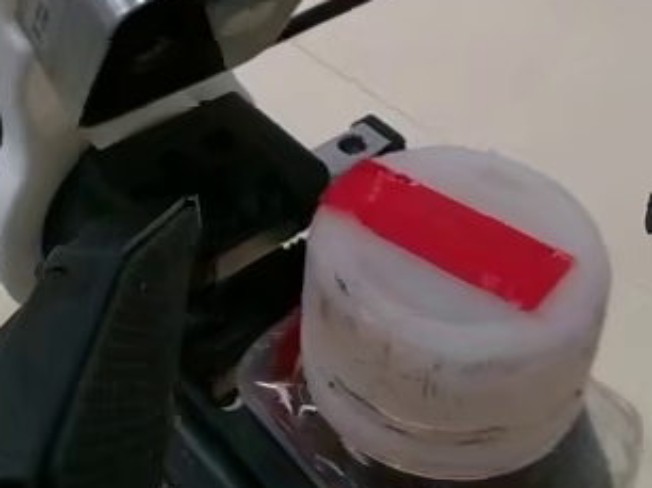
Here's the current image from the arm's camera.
<question>please estimate depth for the red strip at pixel <467, 244></question>
<answer>10 cm</answer>
<question>From end to end, how long is the red strip at pixel <467, 244>?</question>
<answer>3 cm</answer>
<question>How far does the white cap lie from the point of view of this shot?</question>
<answer>9 cm</answer>
